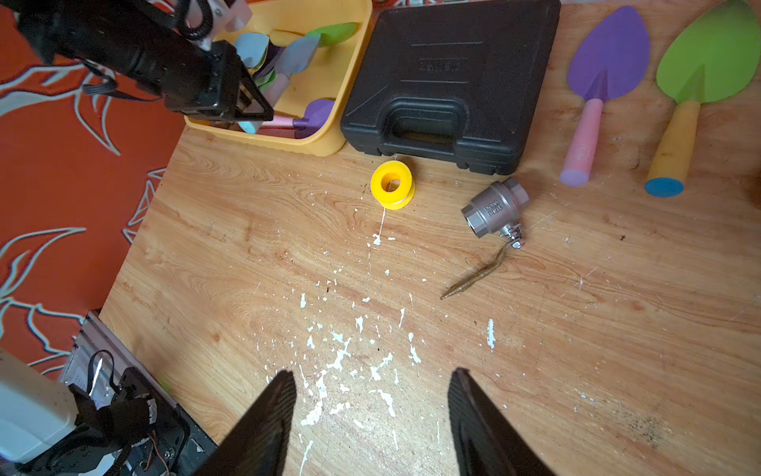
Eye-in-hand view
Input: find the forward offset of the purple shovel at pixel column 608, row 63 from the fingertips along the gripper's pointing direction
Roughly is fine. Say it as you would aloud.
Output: thirty centimetres
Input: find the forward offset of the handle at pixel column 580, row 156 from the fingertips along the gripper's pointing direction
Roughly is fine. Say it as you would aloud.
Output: twenty-two centimetres
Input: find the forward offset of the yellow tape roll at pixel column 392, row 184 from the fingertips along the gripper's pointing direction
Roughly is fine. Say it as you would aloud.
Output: thirty-one centimetres
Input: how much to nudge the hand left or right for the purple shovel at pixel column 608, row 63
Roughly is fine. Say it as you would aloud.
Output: right: twenty-seven centimetres
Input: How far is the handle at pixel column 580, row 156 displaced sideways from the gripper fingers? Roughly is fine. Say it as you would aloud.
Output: right: twenty-one centimetres
